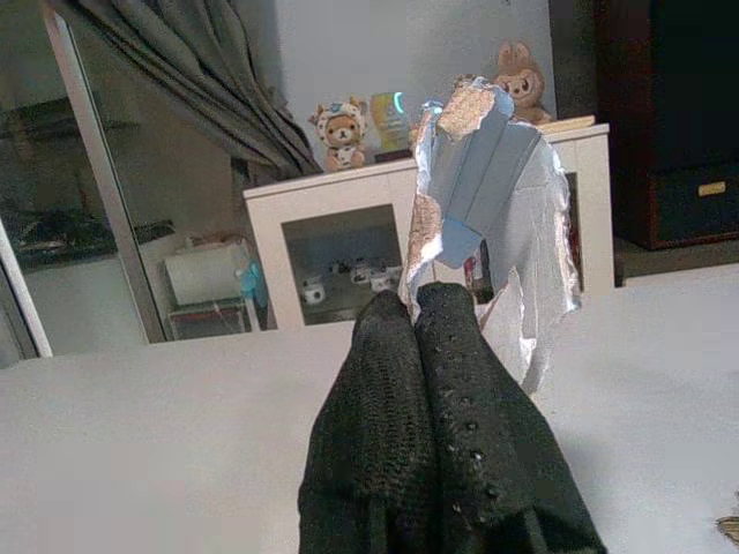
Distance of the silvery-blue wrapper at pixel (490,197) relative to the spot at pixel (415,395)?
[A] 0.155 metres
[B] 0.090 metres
[B] 0.090 metres
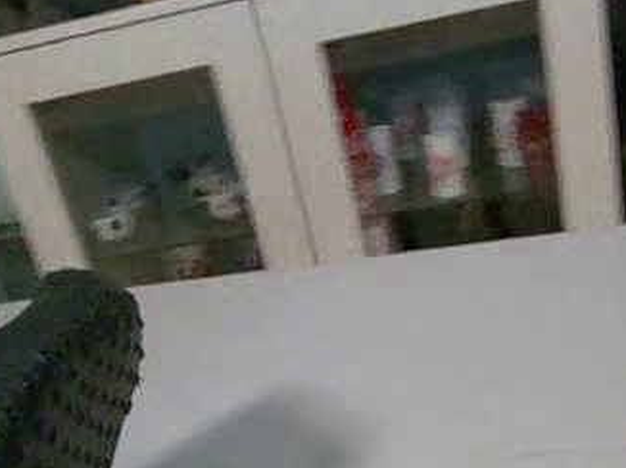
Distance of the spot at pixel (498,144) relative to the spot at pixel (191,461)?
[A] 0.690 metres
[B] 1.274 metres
[A] 0.690 metres
